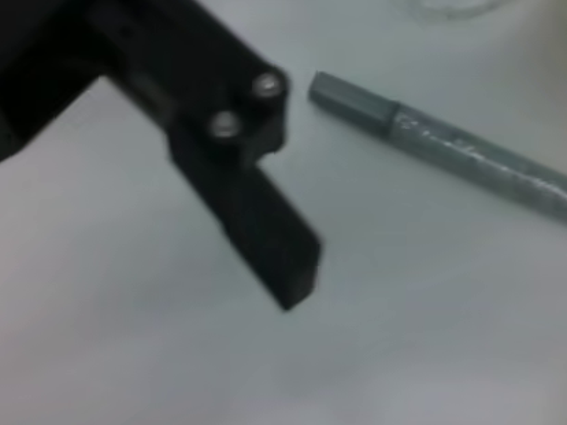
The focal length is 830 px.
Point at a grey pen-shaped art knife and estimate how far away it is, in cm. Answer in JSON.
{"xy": [482, 162], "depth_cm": 27.6}
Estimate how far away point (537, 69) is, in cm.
29.7
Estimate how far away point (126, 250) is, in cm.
29.0
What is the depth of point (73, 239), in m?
0.293
